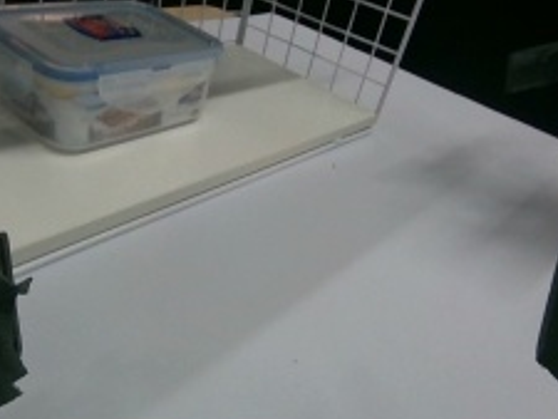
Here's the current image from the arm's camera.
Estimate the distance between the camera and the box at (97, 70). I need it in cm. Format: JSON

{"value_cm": 26}

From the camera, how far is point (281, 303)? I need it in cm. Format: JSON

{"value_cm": 25}

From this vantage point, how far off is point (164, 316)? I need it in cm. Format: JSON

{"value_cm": 23}

